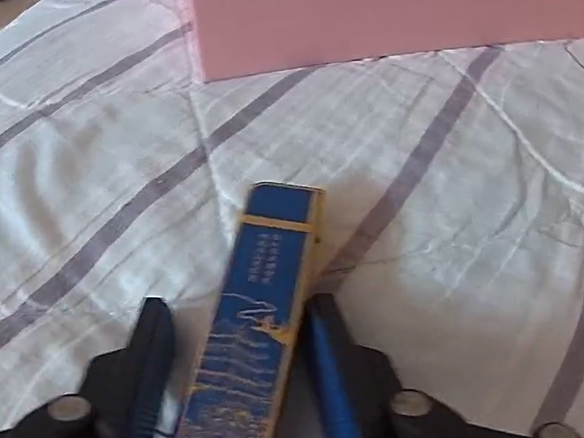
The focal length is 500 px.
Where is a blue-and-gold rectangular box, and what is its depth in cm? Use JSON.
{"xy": [225, 431], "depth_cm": 8.9}
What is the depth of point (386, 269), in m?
0.127
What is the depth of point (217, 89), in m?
0.192
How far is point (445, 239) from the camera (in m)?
0.131
